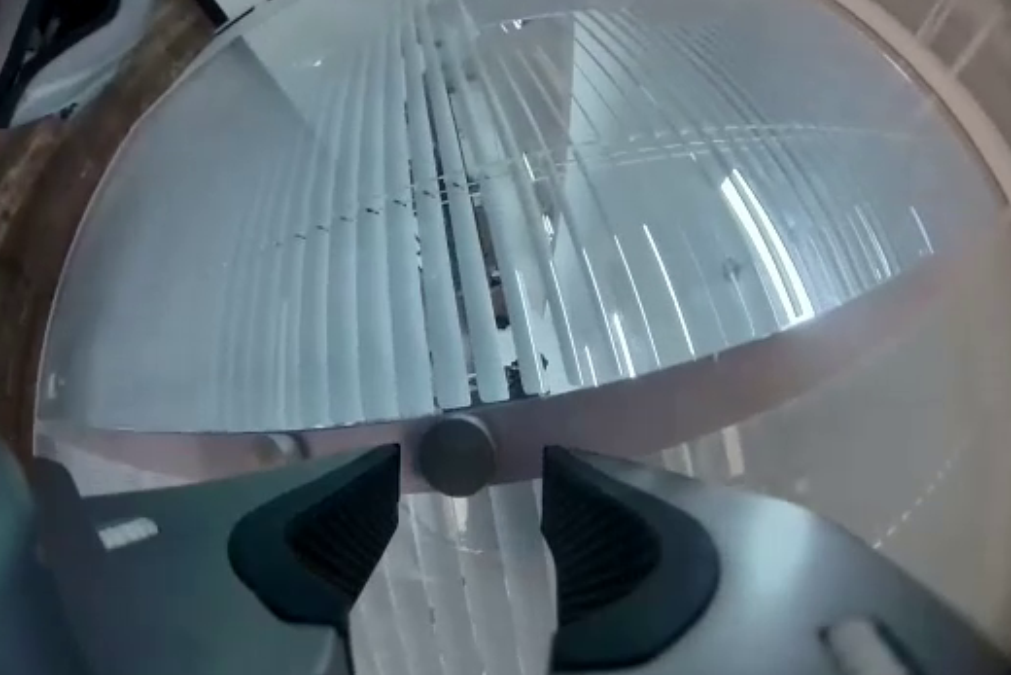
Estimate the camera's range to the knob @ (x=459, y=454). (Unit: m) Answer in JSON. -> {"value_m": 0.10}
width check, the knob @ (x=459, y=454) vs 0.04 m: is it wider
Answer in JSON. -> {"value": false}
